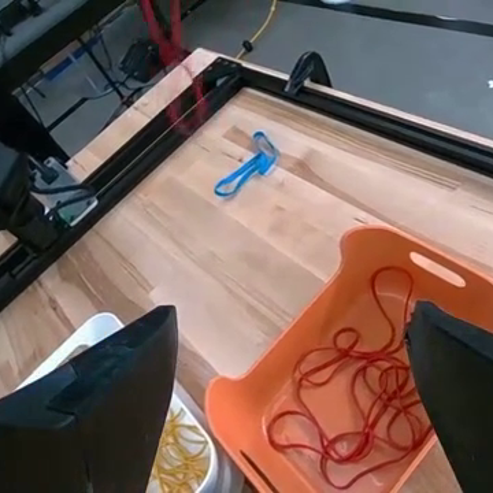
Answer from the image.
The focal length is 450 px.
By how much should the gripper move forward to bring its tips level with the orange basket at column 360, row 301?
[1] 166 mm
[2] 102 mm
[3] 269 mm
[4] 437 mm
3
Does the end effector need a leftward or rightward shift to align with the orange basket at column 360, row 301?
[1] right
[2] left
1
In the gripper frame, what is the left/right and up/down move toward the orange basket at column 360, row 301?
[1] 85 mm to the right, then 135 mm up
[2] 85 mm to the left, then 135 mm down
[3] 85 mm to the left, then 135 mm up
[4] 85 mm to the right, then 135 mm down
4
